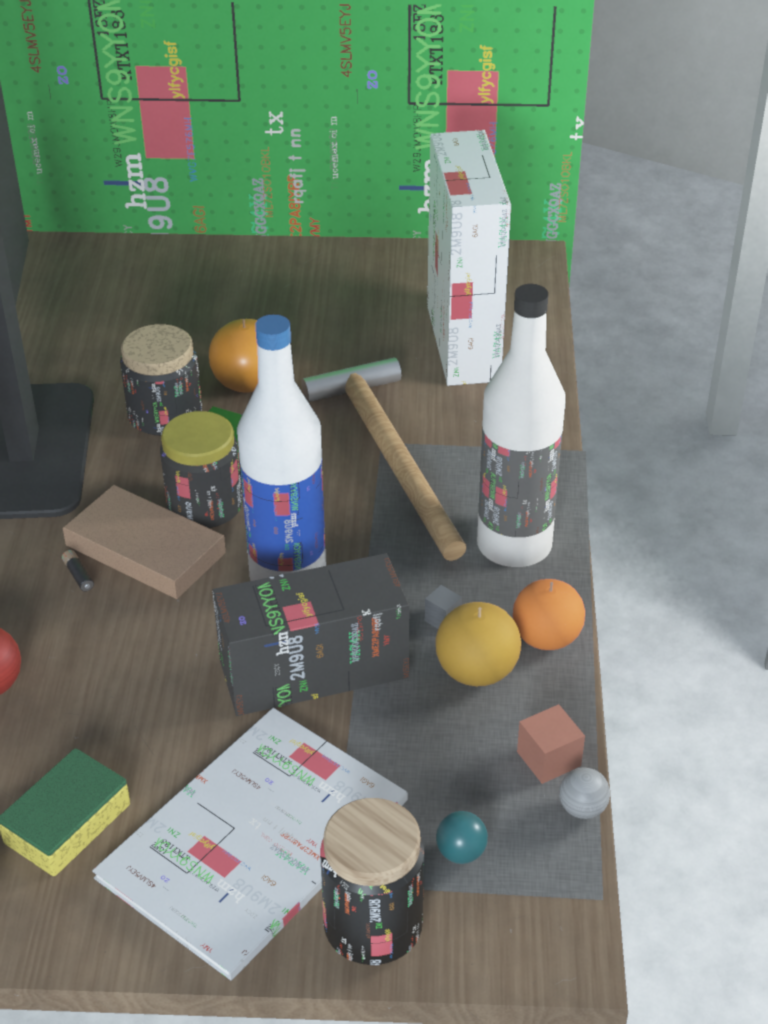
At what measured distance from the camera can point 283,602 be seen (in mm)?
1418

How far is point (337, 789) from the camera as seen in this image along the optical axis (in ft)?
4.50

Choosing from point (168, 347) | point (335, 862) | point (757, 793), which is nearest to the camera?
point (335, 862)

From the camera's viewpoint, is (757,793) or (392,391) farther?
(757,793)

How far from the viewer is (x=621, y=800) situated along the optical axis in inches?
93.78

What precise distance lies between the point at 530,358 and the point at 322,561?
290mm

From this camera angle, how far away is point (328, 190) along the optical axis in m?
2.00

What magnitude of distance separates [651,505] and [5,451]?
1.46 meters

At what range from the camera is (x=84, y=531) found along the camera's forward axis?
1596 millimetres

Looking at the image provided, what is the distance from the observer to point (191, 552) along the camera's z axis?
157.2 centimetres

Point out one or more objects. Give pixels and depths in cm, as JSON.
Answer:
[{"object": "block", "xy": [440, 605], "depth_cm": 150.8}, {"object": "jar", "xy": [159, 376], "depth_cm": 169.2}]

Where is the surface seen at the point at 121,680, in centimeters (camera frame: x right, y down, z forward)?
(-24.4, 15.6, 148.0)

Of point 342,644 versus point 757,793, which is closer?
point 342,644

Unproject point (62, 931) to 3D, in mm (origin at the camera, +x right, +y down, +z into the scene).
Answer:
(-258, 336, 1280)

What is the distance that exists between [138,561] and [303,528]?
0.589 ft

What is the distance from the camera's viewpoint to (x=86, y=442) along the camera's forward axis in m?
1.73

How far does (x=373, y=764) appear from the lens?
1.41 metres

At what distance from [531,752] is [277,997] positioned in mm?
308
